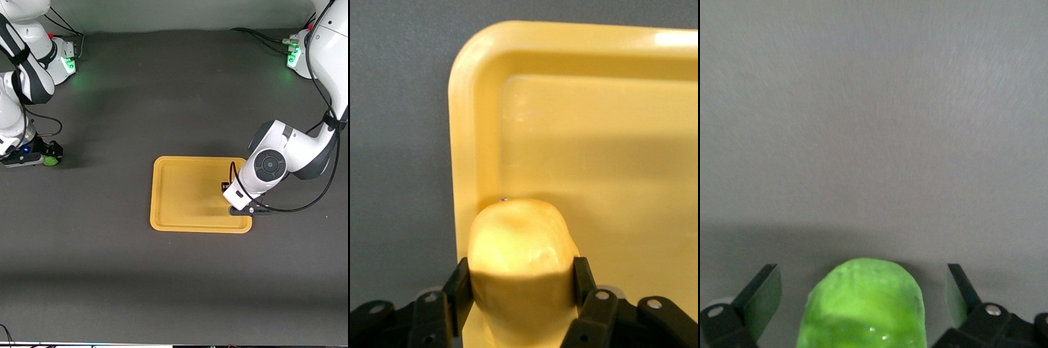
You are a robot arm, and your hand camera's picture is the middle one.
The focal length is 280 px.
Which is the more faraway one, pixel (571, 152) or the yellow-tan potato located at (520, 242)?
Pixel (571, 152) is further away.
Along the viewing direction, how far away is pixel (437, 98)? In millimeters, please.
It's 184 mm away.
More than 400 mm between the camera and pixel (378, 67)?
no
